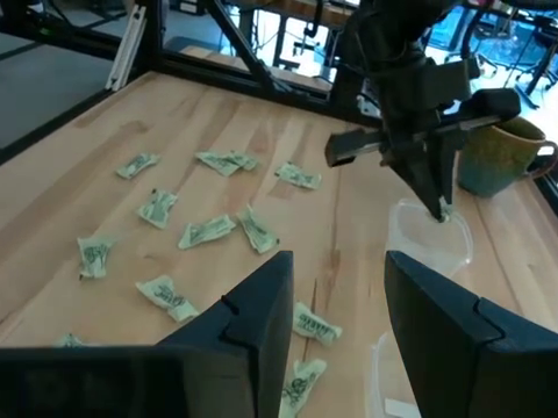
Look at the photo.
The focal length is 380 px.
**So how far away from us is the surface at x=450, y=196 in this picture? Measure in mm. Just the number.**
349

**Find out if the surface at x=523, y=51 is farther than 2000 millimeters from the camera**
yes

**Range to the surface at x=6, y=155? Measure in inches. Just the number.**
17.8

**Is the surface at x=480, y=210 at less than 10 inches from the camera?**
no

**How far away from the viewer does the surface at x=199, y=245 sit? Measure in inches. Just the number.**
15.4

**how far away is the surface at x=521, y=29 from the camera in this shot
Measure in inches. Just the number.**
136.3

